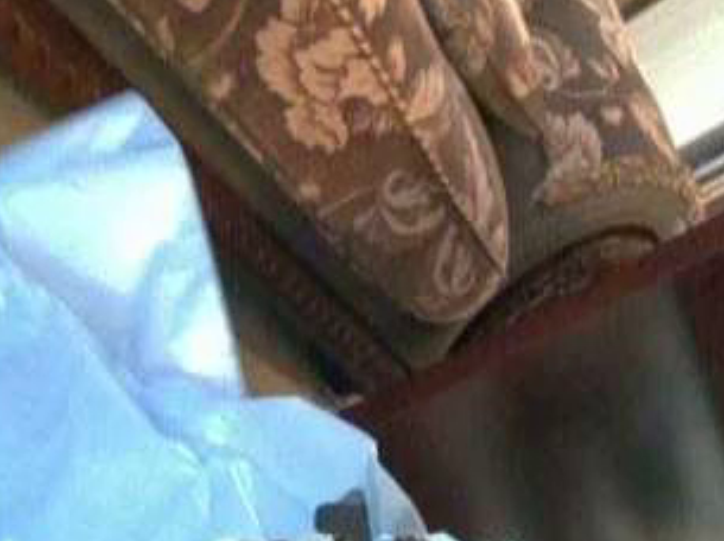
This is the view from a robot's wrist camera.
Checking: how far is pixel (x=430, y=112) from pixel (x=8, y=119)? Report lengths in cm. Approx. 54.1cm.
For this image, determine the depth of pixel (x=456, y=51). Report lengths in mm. Approx. 1194mm.
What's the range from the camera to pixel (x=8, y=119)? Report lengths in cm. Approx. 94.6cm.
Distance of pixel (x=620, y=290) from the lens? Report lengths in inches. Approx. 28.6in.
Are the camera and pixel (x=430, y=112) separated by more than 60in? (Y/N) N.
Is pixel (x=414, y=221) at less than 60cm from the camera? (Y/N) N.
